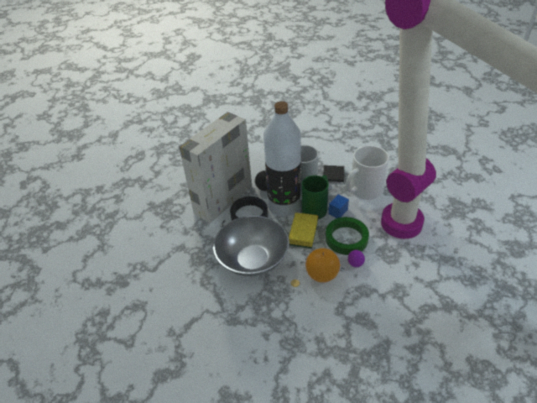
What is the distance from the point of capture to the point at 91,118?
5.336ft

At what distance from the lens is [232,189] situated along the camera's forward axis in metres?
1.273

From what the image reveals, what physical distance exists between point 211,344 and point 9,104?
4.085ft

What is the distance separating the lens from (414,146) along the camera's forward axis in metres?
1.025

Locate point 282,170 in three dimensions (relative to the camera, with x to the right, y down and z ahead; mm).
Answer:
(33, -75, 1150)

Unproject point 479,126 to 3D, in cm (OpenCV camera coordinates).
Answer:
(65.4, -23.3, 149.9)

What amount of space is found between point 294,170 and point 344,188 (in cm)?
21.9

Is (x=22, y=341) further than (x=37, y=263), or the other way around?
(x=37, y=263)

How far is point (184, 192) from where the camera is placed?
4.407 feet

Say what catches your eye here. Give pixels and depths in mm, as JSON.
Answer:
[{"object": "ball", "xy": [356, 259], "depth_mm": 1105}, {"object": "tile", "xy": [334, 173], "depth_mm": 1357}]

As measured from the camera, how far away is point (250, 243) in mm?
1192

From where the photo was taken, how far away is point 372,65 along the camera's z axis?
5.880ft

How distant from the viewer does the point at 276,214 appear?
126.4 centimetres

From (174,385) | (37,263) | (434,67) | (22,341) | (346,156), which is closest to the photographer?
(174,385)

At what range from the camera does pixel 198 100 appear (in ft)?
5.506

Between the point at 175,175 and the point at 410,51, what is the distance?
755 mm

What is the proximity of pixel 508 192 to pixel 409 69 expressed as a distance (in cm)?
56.3
